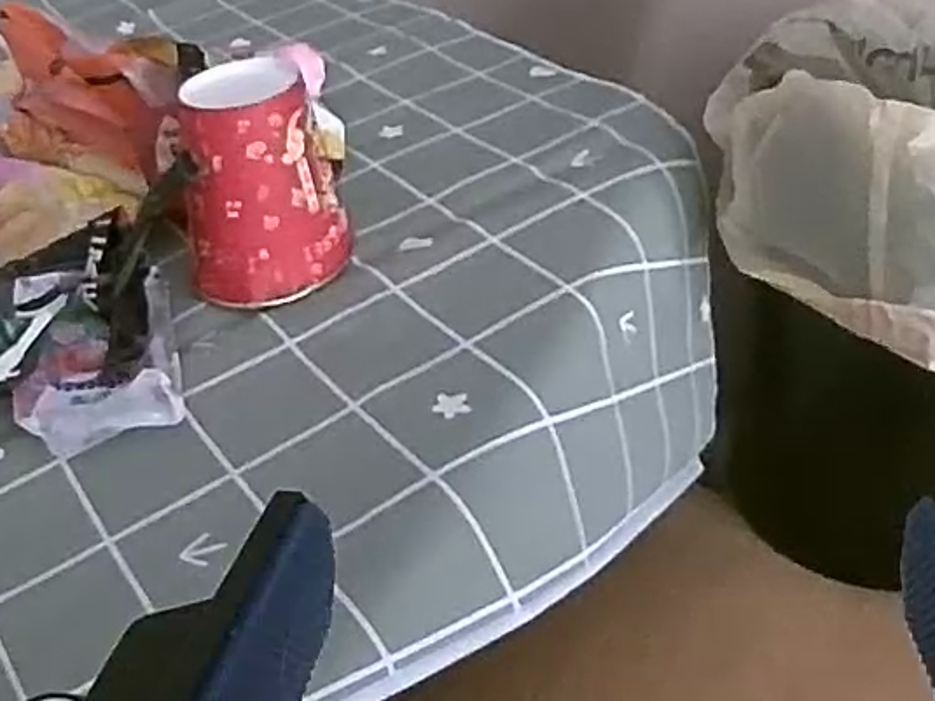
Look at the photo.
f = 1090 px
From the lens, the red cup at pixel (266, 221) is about 16.0 inches away.
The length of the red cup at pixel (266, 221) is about 3.8 inches.
